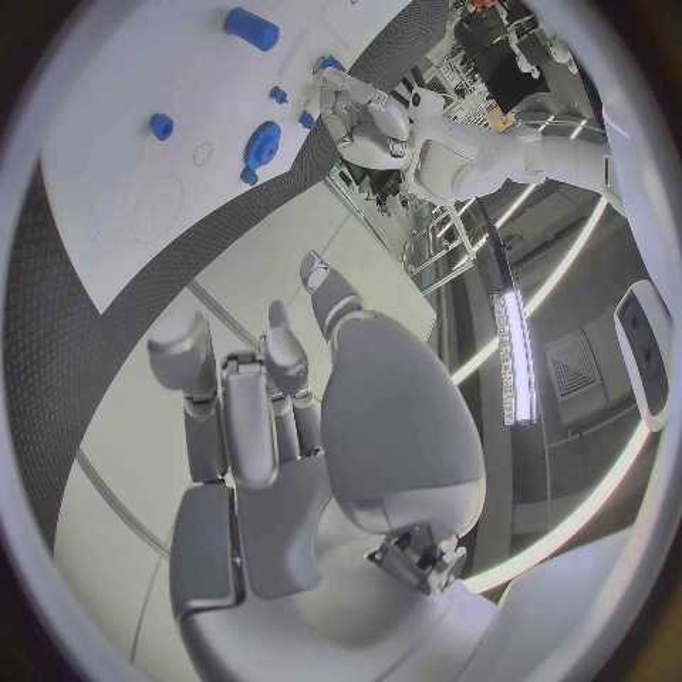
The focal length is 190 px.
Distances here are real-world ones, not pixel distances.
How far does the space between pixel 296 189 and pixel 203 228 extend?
1.274 ft

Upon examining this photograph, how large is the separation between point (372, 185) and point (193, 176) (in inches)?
76.70

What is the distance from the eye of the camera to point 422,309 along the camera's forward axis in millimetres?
1404

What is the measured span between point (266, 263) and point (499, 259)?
1249 mm

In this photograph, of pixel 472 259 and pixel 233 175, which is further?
pixel 472 259

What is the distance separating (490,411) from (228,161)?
2782 millimetres

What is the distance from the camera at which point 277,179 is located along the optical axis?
37.7cm

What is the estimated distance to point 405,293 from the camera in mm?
1384

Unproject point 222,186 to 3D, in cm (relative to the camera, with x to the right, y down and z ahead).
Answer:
(-16.2, -17.9, 21.6)

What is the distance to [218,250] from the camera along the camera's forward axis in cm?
37.5

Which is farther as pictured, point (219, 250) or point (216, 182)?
point (219, 250)

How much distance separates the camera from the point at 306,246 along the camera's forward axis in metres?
1.298

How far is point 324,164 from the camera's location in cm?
56.3

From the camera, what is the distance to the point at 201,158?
142mm

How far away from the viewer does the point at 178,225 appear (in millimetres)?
184

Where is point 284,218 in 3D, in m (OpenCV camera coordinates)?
(-0.333, -0.664, 1.166)

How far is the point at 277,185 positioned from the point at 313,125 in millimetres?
186

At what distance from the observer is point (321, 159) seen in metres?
0.507

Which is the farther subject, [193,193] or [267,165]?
[267,165]

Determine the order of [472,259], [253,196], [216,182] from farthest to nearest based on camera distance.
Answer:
[472,259] > [253,196] > [216,182]

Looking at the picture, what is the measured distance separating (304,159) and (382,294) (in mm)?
1082

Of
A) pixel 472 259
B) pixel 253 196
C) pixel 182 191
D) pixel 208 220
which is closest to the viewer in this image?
pixel 182 191

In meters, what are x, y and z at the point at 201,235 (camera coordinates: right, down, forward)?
(-0.233, -0.149, 0.269)
